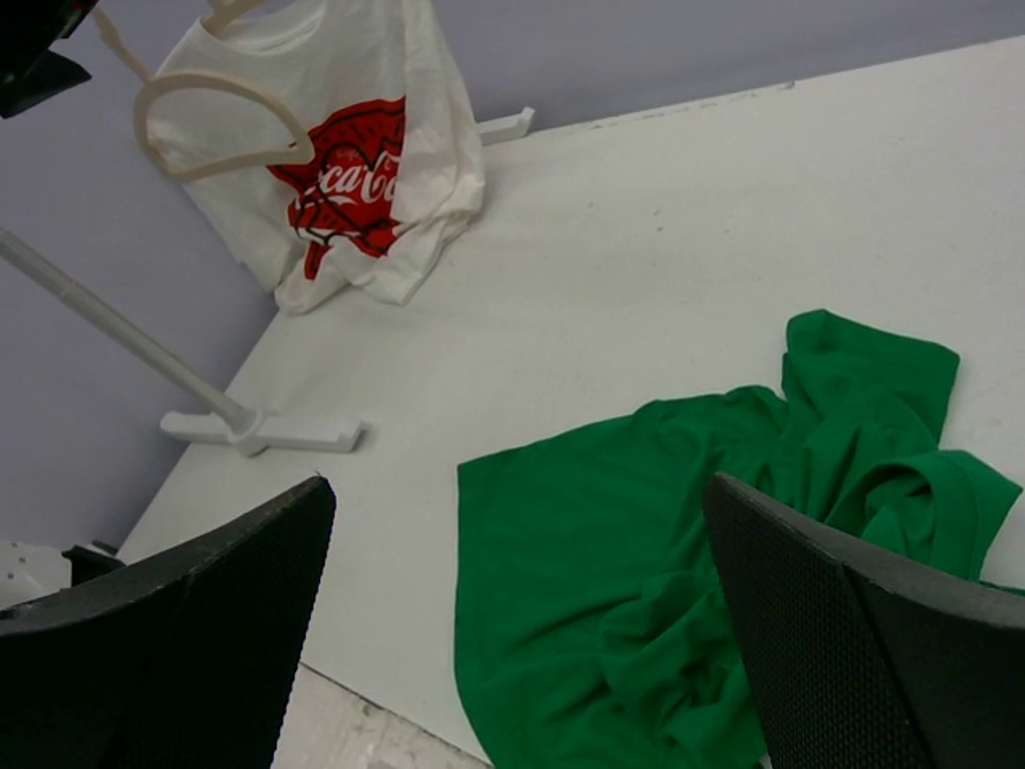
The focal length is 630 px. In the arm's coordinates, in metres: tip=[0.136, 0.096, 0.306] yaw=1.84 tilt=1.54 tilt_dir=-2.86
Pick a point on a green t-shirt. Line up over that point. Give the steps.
Green t-shirt: at (610, 572)
Going straight down, the gripper lands at: (773, 707)
Gap right in the picture ≈ -0.091 m
Gap up in the picture ≈ 0.098 m
Picture right, in the arm's axes = (cos(yaw), sin(yaw)) = (cos(1.84), sin(1.84)) = (-0.266, 0.964)
Picture up, in the arm's axes = (-sin(yaw), cos(yaw)) = (-0.964, -0.266)
Move = gap right × picture right + gap up × picture up = -0.091 × (-0.266, 0.964) + 0.098 × (-0.964, -0.266) = (-0.070, -0.114) m
New position = tip + move = (0.136, 0.096) + (-0.070, -0.114) = (0.066, -0.018) m
Length of the move = √((-0.070)² + (-0.114)²) = 0.134 m
Lined up before the move (within 0.02 m)? 0.134 ≥ 0.02, so no
